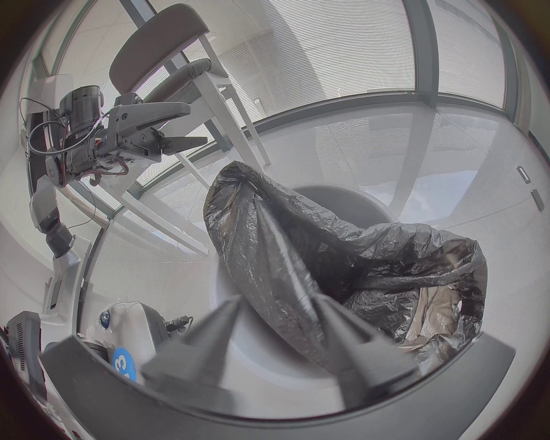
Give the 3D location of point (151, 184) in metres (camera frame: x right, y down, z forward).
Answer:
(-1.371, -0.394, 1.321)

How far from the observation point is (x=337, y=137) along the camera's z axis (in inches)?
24.30

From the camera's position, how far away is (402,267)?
0.10 meters

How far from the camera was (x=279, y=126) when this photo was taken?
888 mm

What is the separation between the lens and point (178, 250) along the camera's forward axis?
1.992 ft

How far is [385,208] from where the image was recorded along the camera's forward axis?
0.432 feet

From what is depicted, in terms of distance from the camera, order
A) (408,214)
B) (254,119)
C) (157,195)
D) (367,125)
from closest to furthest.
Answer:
(408,214)
(367,125)
(254,119)
(157,195)

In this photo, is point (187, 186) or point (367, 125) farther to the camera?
point (187, 186)

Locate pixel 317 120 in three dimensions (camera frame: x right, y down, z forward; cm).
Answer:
(25.5, -59.6, 76.8)

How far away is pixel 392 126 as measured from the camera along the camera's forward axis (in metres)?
0.53

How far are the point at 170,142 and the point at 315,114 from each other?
927mm

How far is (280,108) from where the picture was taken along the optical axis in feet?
2.81

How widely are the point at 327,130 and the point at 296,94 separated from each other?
1.239ft

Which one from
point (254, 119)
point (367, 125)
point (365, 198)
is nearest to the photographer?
point (365, 198)

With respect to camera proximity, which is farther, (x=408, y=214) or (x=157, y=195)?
(x=157, y=195)

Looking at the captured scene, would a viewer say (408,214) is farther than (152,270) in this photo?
No

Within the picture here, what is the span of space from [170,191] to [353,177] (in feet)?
4.05

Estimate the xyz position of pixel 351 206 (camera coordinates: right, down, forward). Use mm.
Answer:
(93, -16, 167)

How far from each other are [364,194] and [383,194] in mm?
338

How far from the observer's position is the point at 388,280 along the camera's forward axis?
0.10 m

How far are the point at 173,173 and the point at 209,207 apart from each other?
143.5 cm

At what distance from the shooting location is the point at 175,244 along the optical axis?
636 mm

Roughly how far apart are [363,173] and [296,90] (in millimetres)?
743
